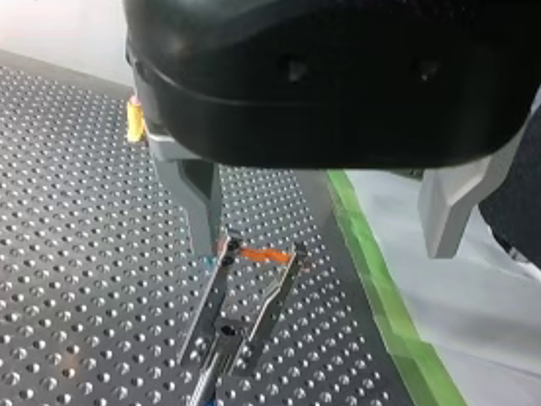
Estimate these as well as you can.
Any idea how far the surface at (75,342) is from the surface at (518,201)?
715 mm.
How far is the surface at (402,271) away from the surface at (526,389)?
167 mm.
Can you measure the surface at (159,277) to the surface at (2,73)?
403 mm.
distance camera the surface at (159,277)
466 mm.
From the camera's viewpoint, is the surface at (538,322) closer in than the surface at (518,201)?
Yes.
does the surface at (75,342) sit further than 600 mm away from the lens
No.
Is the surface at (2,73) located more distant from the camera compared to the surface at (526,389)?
Yes.
